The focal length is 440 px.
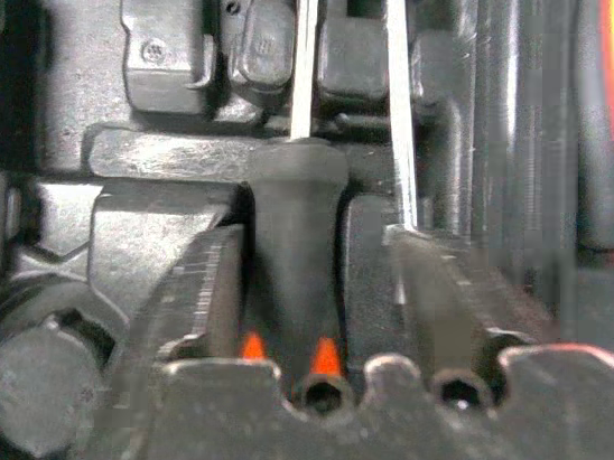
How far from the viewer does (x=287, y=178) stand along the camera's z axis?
94 mm

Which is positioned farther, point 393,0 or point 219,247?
point 393,0

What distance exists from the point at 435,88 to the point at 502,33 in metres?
0.019

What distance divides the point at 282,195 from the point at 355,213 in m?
0.018

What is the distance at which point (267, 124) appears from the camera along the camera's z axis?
0.378 ft

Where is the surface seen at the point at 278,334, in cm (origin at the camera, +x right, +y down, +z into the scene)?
(-0.6, 2.1, 9.2)

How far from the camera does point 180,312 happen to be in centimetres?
6.2

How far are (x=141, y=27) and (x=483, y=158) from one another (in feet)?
0.281

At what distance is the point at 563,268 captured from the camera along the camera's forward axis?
0.336 feet

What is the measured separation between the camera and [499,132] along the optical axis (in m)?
0.104

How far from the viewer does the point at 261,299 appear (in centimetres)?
9.4

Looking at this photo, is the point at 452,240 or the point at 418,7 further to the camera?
the point at 418,7

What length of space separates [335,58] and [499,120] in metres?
0.040

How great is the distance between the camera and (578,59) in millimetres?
102

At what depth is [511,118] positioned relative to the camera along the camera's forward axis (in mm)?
103

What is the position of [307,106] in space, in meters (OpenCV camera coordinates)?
(0.000, -0.030, 0.107)

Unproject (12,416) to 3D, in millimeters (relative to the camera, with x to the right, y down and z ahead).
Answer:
(-65, 42, 95)

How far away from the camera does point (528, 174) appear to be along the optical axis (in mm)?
102

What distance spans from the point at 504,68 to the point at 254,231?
0.068m

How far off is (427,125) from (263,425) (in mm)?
87

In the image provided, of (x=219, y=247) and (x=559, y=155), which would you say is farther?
(x=559, y=155)
